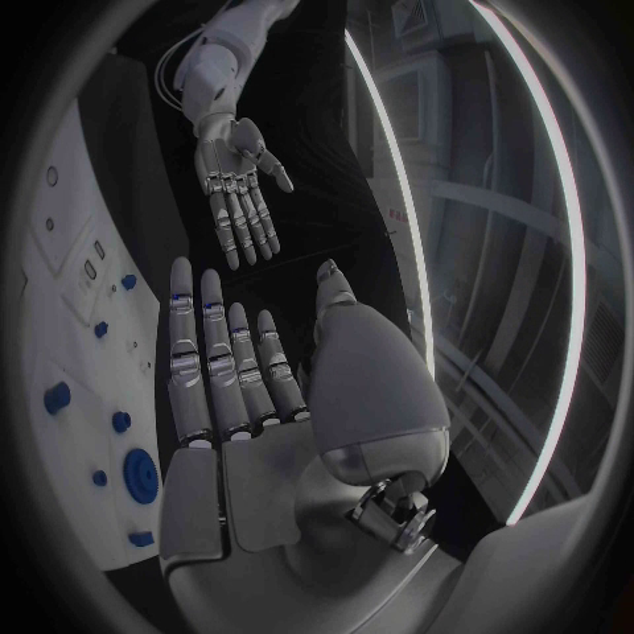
Q1. If I'm looking through this camera, how far away is the spot at [161, 287]?
A1. 343 mm.

Q2. depth from camera for the spot at [167, 230]
A2. 406 mm.

Q3. Is the spot at [168, 431] more distant from the camera than 580 mm?
A3. No.

Q4. How much is the distance from the spot at [161, 287] to the spot at [168, 431]?
A4. 275 mm.

